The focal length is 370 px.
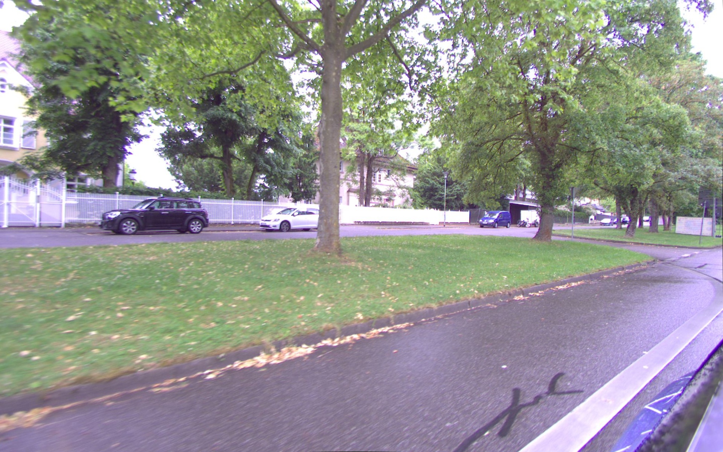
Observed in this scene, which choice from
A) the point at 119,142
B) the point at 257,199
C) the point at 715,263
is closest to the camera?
the point at 715,263

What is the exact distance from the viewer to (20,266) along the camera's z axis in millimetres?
6718

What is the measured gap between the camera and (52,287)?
5692 millimetres

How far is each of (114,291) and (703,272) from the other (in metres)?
15.7

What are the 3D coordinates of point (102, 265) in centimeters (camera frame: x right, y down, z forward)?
(-493, 82, 724)

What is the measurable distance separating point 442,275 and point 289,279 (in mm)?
3452

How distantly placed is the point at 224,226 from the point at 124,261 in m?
15.2

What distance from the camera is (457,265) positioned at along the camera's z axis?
9.87m

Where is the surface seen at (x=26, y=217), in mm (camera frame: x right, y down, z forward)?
(-14942, -200, 16905)

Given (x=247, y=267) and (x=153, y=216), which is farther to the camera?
(x=153, y=216)

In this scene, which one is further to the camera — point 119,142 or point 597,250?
point 119,142

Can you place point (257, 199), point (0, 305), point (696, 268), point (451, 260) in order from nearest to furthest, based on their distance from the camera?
point (0, 305) < point (451, 260) < point (696, 268) < point (257, 199)

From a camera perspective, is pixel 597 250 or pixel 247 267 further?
pixel 597 250

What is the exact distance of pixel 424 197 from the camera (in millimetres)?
42515

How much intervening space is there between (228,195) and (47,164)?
382 inches

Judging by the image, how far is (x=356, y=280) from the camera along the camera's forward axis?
750 cm

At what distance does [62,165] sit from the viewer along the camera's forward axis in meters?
20.5

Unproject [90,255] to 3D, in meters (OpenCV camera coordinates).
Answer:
(-5.91, 0.71, 8.30)

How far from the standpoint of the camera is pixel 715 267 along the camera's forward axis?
12.7 m

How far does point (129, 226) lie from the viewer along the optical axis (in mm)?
15131

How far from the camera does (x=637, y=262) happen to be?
44.0 ft

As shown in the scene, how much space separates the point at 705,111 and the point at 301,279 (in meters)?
30.8

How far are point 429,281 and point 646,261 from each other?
11090 millimetres
